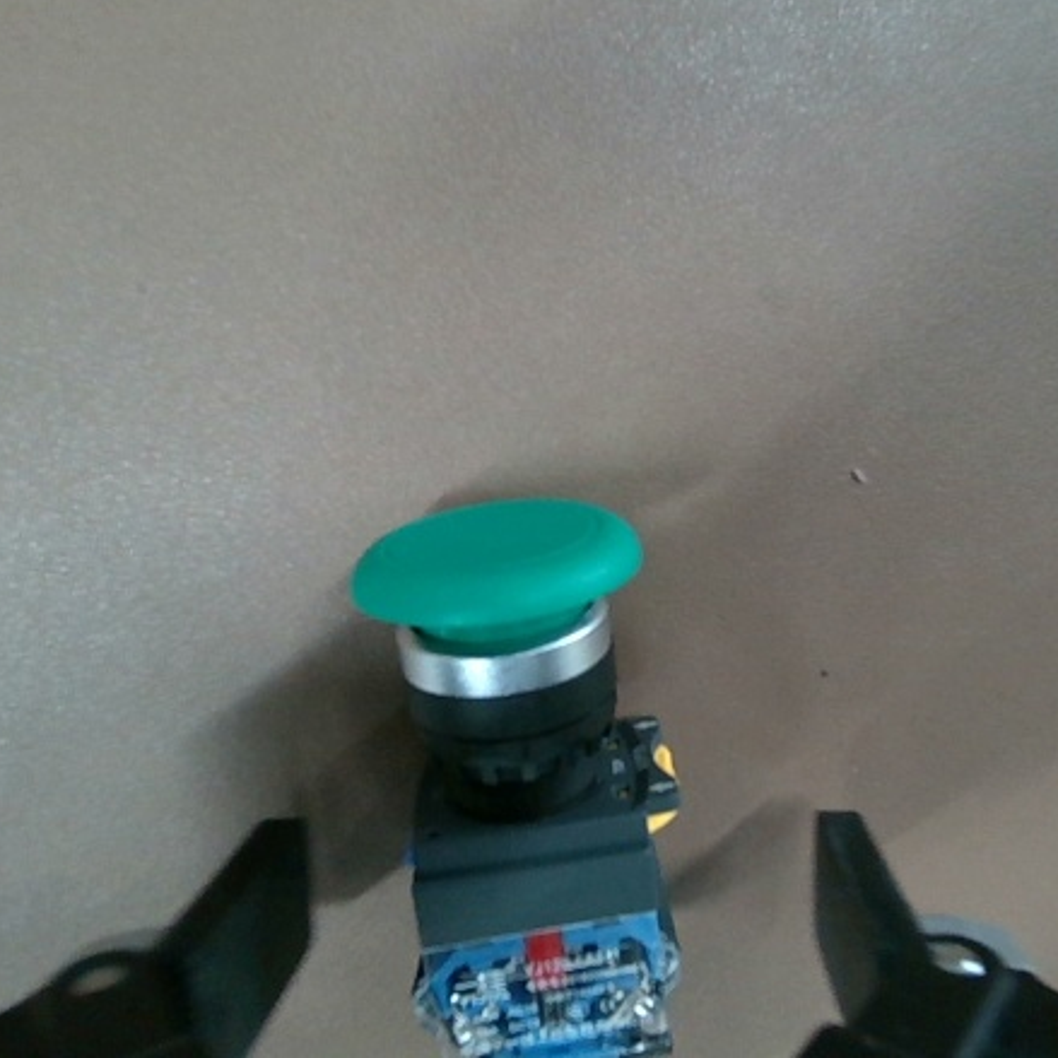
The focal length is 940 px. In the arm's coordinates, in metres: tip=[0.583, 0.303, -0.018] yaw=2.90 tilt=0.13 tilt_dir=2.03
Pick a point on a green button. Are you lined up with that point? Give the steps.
Green button: pixel (497, 572)
Going straight down, the gripper lands at: (566, 843)
Offset right in the picture ~ -0.008 m
Offset up in the picture ~ 0.059 m
Picture right, in the arm's axes = (cos(yaw), sin(yaw)) = (cos(2.90), sin(2.90)) = (-0.971, 0.239)
Picture up, in the arm's axes = (-sin(yaw), cos(yaw)) = (-0.239, -0.971)
Move = offset right * picture right + offset up * picture up = -0.008 * (-0.971, 0.239) + 0.059 * (-0.239, -0.971) = (-0.006, -0.059) m
Goal = tip + move = (0.583, 0.303) + (-0.006, -0.059) = (0.577, 0.244) m
Length of the move = sqrt((-0.006)**2 + (-0.059)**2) = 0.059 m
Lined up (within 0.02 m)? 0.059 >= 0.02, so no
